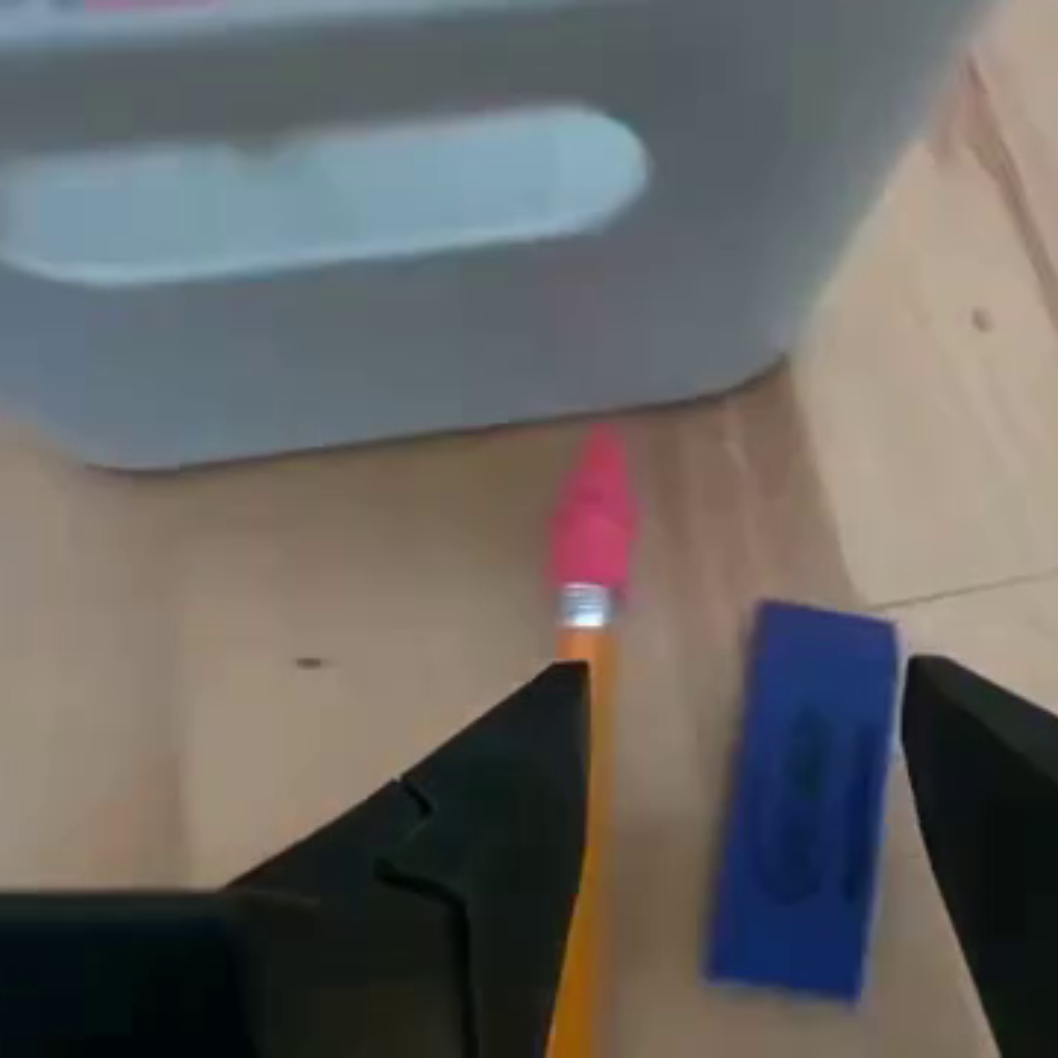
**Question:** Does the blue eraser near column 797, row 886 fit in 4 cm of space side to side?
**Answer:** Yes.

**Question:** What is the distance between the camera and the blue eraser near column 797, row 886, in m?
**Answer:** About 0.122 m.

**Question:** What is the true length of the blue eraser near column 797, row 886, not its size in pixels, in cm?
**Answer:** About 5.0 cm.

